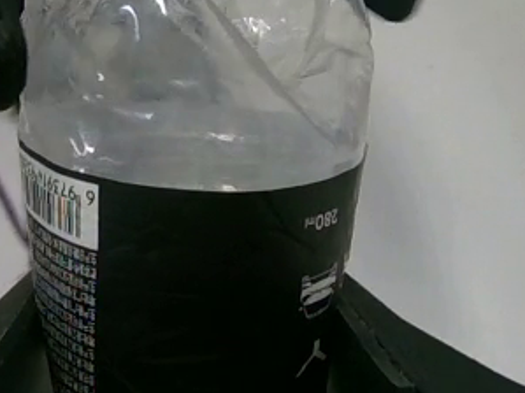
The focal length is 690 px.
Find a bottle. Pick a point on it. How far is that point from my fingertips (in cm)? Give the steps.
Where the fingertips would meet: pixel (187, 281), depth ≈ 14.9 cm
Bottle: pixel (194, 106), depth ≈ 9.3 cm
Forward = object depth − fingertip depth = 9.3 − 14.9 = -5.6 cm
Right of the fingertips ≈ 0.2 cm
Down from the fingertips ≈ -3.2 cm
Total distance = √(forward² + right² + down²) = √((-5.6)² + 0.2² + (-3.2)²) = 6.5 cm
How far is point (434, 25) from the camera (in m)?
0.512
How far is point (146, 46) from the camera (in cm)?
9.3
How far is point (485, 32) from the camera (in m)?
0.485
